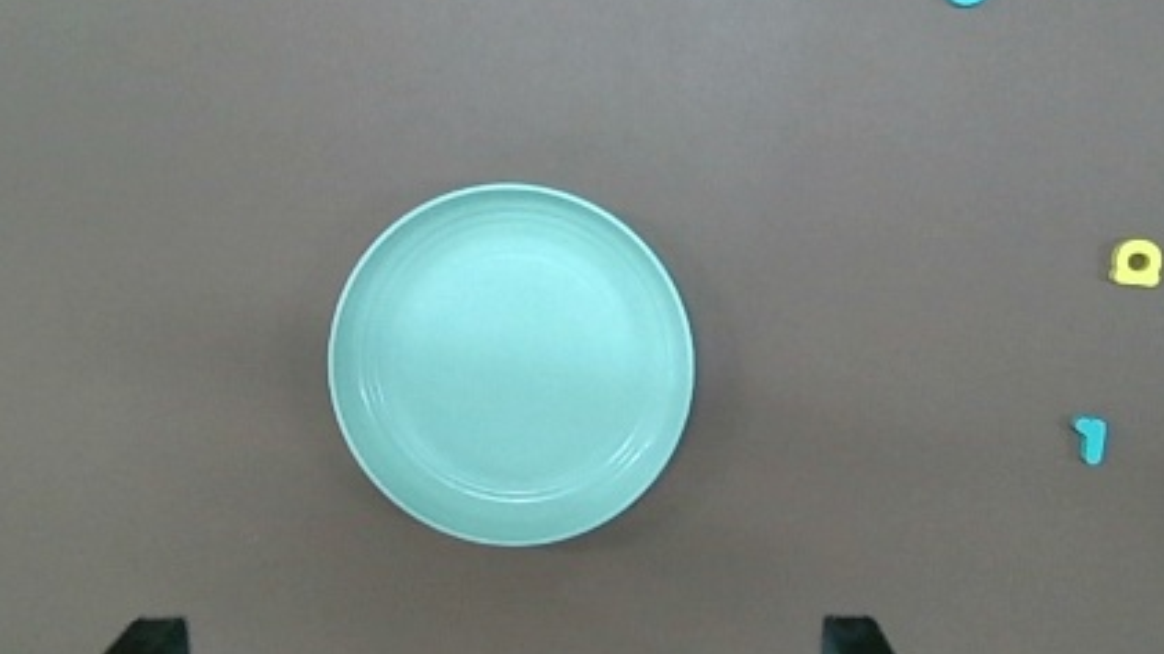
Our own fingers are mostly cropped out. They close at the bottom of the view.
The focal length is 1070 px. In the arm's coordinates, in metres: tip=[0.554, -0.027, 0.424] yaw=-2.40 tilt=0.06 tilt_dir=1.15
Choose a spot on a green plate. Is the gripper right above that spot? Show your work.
Green plate: pixel (508, 340)
Spot straight below the gripper: (602, 261)
Error right in the picture ≈ -0.053 m
Error up in the picture ≈ -0.043 m
Picture right, in the arm's axes = (cos(yaw), sin(yaw)) = (cos(-2.40), sin(-2.40)) = (-0.737, -0.675)
Picture up, in the arm's axes = (-sin(yaw), cos(yaw)) = (0.675, -0.737)
Move = error right · picture right + error up · picture up = -0.053 · (-0.737, -0.675) + (-0.043) · (0.675, -0.737) = (0.010, 0.067) m
Goal = tip + move = (0.554, -0.027) + (0.010, 0.067) = (0.564, 0.040) m
Length of the move = √(0.010² + 0.067²) = 0.068 m
Lined up (within 0.02 m)? 0.068 ≥ 0.02, so no
